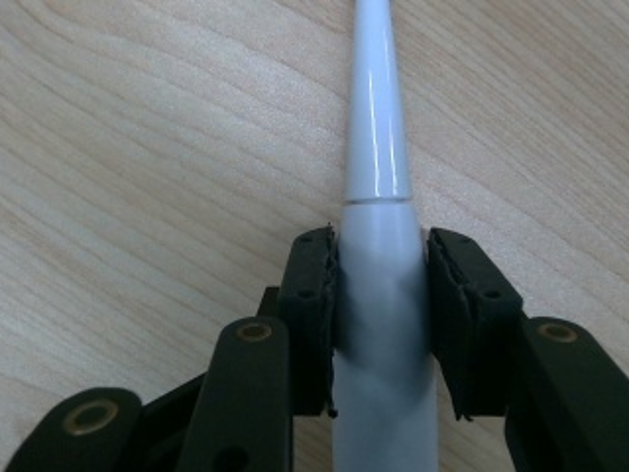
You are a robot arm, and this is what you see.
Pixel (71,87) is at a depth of 11.3 centimetres.
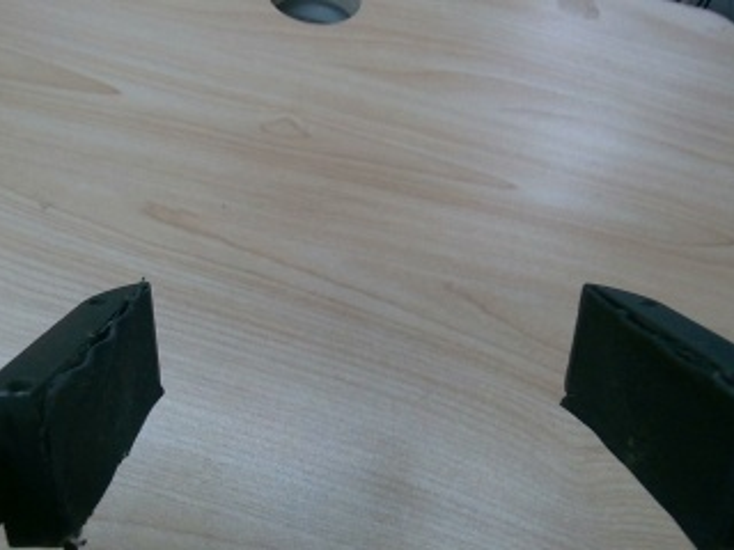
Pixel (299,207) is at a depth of 19.5 centimetres.
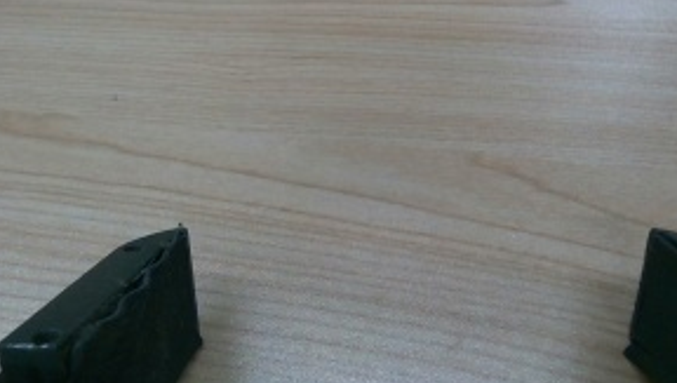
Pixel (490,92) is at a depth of 12.8 centimetres.
